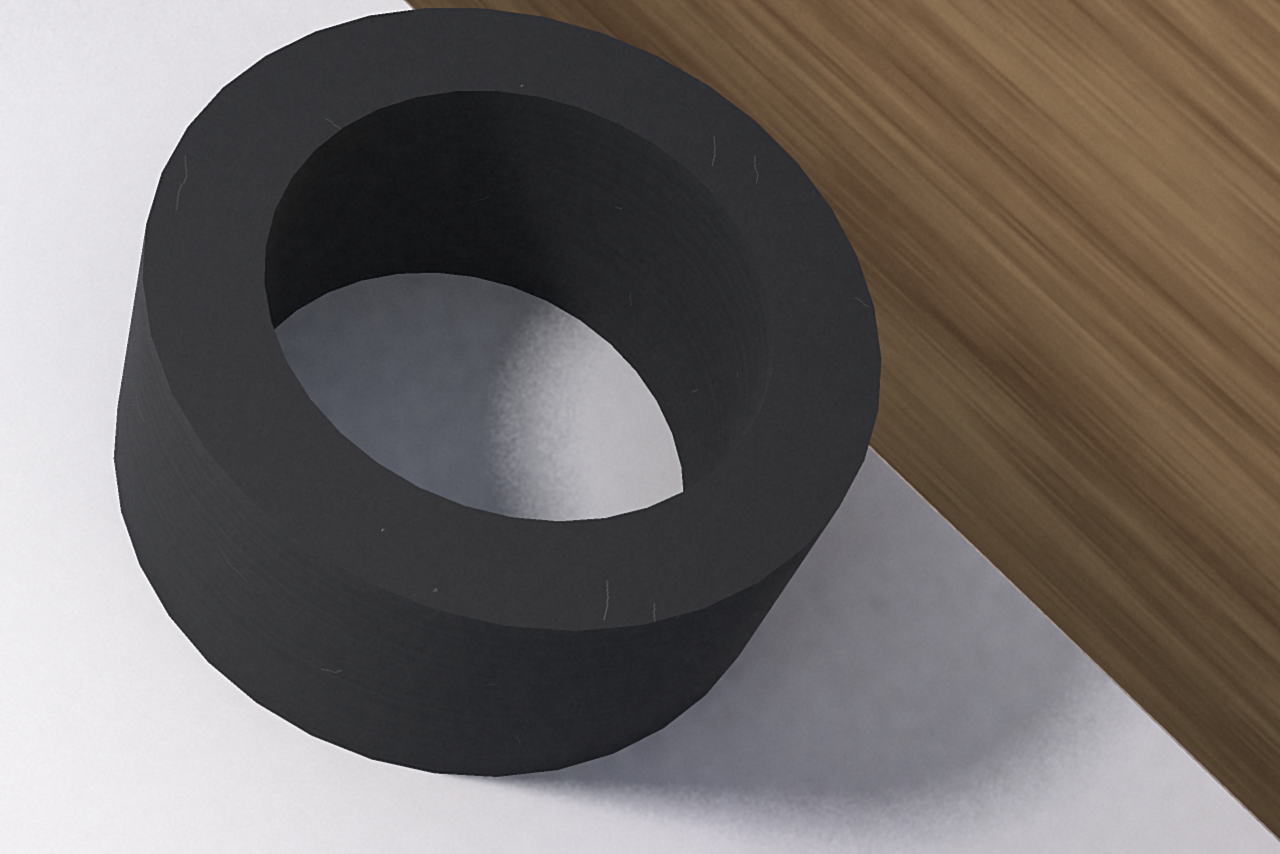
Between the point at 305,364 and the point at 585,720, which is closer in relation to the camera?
the point at 585,720

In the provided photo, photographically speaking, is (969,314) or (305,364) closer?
(305,364)

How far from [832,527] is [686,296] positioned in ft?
0.157

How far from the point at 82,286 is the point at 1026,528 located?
572mm

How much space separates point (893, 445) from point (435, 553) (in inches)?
24.56

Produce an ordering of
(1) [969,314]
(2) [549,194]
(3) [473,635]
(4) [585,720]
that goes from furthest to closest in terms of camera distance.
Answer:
(1) [969,314]
(2) [549,194]
(4) [585,720]
(3) [473,635]

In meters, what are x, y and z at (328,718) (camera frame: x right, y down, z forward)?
(-0.045, 0.042, 0.335)

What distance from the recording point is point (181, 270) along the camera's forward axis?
0.321m

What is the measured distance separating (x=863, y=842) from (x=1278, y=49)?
1.360ft

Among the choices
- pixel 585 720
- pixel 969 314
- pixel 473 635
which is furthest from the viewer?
pixel 969 314

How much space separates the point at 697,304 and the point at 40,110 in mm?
117

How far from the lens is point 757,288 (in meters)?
0.351

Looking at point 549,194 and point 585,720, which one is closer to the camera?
point 585,720

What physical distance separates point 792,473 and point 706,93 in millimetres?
70

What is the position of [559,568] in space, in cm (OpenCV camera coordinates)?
(-1.1, 1.9, 31.1)

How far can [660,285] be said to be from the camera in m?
0.376

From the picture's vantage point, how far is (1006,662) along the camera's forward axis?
38.2 centimetres

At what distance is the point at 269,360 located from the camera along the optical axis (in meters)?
0.317

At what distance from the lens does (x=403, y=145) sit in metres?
0.359

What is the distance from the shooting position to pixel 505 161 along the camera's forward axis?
1.210 feet

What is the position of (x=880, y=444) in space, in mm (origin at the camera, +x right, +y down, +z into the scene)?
(96, 7, 923)

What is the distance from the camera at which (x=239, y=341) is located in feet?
1.040

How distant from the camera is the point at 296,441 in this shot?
0.311 metres
